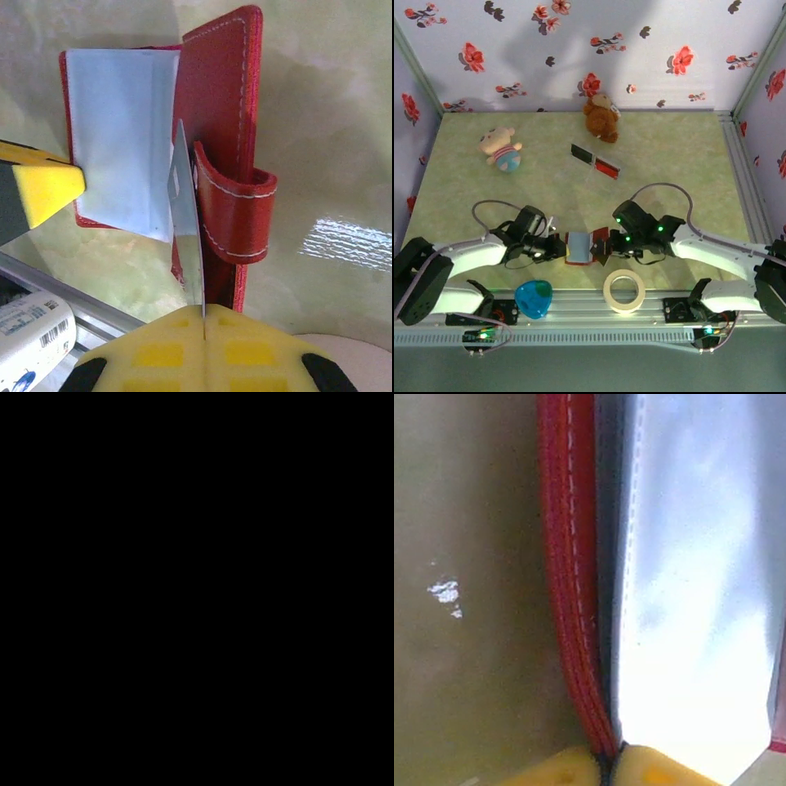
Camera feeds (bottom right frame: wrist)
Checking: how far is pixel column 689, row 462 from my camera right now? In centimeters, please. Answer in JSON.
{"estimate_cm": 8.6}

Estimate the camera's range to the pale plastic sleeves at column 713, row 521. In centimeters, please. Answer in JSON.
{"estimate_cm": 9.5}

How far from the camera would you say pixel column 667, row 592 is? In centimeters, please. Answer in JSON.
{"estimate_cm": 9.2}

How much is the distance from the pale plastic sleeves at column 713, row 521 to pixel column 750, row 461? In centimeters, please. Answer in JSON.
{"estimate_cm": 1.4}

